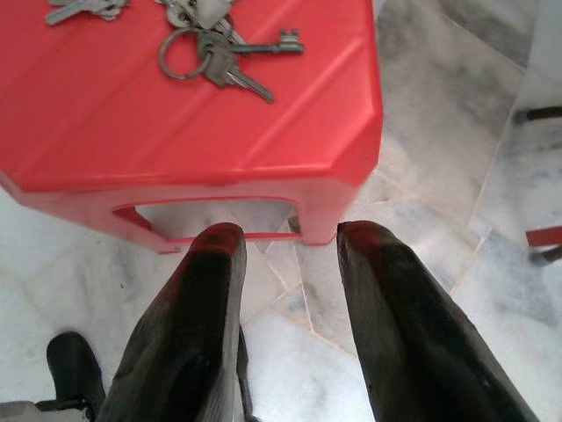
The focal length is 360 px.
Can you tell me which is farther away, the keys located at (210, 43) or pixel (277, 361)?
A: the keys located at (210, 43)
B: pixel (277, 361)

B

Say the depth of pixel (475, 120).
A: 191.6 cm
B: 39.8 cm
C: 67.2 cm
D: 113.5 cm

C

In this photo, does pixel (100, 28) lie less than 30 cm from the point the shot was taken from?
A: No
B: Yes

B

